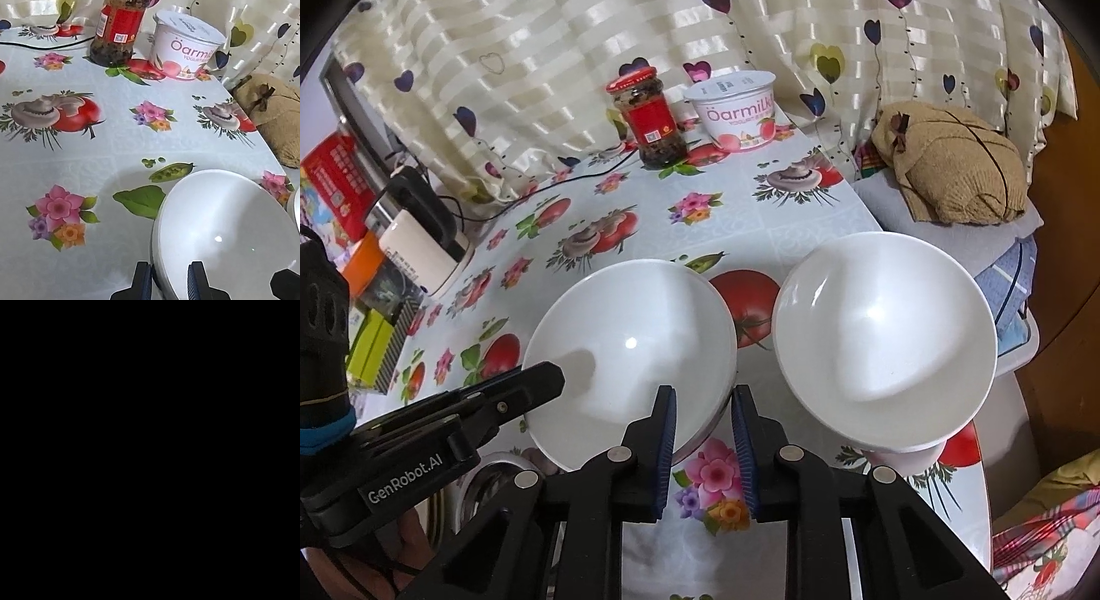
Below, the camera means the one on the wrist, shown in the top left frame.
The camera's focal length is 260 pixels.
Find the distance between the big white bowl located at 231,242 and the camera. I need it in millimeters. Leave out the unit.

166

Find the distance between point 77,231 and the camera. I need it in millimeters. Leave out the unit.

185

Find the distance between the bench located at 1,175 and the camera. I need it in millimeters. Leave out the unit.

198

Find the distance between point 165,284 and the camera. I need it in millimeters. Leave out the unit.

106

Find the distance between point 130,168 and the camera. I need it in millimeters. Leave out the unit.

243

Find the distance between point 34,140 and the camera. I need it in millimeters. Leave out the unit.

235

